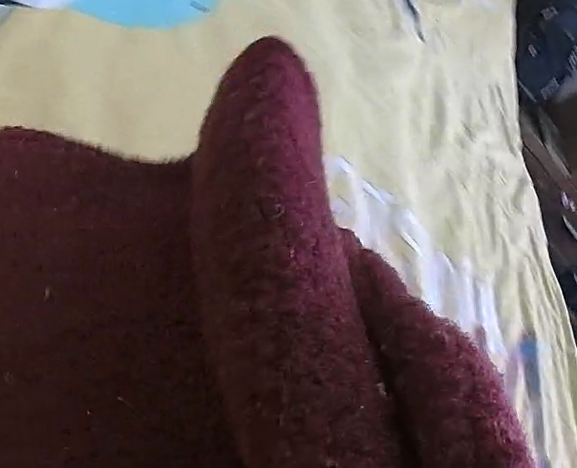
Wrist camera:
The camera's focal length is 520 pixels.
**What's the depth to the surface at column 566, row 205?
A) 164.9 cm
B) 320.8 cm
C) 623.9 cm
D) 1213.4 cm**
A

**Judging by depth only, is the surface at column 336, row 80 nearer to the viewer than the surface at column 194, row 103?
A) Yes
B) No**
B

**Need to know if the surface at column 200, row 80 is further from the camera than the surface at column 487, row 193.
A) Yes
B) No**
B

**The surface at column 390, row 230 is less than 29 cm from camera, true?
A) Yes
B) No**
B

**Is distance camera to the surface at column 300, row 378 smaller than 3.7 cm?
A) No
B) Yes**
A

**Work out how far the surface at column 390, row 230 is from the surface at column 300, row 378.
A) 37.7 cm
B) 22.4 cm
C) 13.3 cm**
A

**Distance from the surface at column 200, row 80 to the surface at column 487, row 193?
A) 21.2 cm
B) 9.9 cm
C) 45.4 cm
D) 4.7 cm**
C

